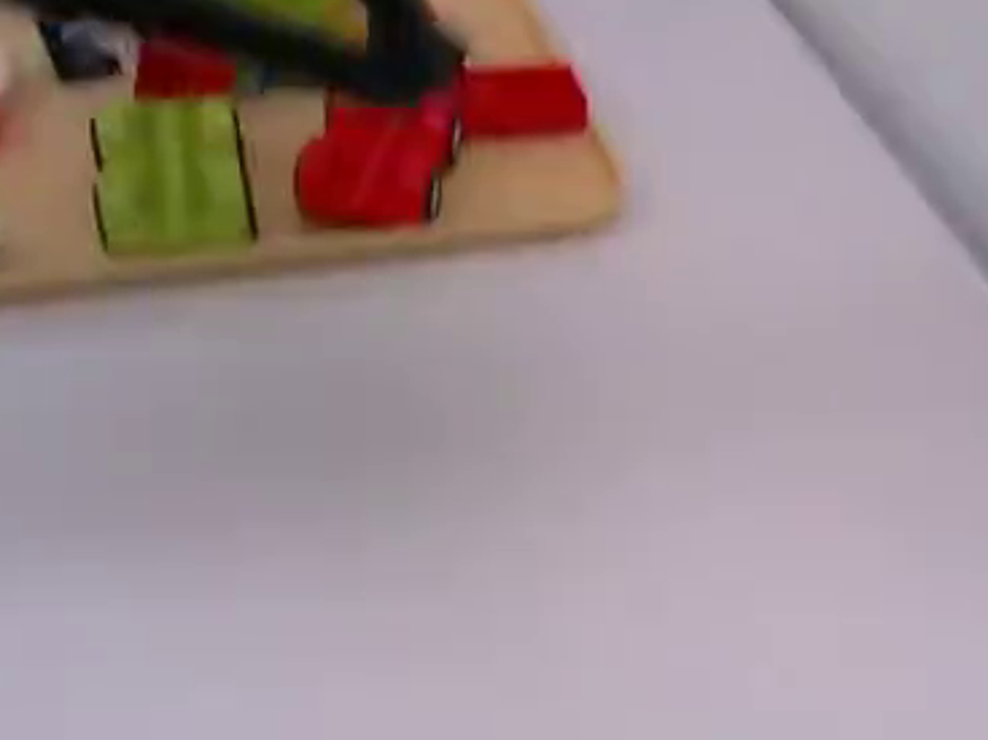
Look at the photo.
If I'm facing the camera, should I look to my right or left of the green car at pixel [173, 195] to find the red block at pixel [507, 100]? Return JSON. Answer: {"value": "left"}
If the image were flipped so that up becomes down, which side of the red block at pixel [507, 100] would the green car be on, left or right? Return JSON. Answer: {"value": "left"}
